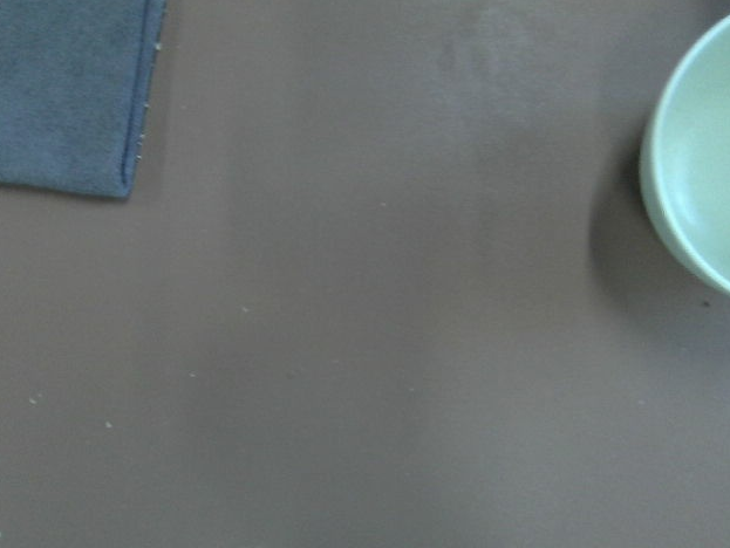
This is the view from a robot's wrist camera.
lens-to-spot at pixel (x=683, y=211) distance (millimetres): 270
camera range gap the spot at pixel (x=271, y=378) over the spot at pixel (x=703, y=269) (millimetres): 64
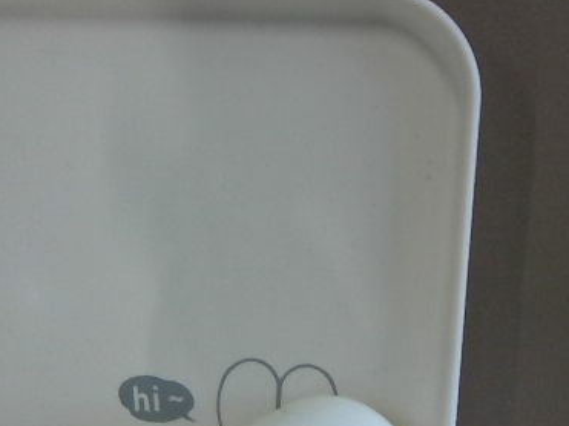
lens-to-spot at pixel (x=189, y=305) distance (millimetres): 253
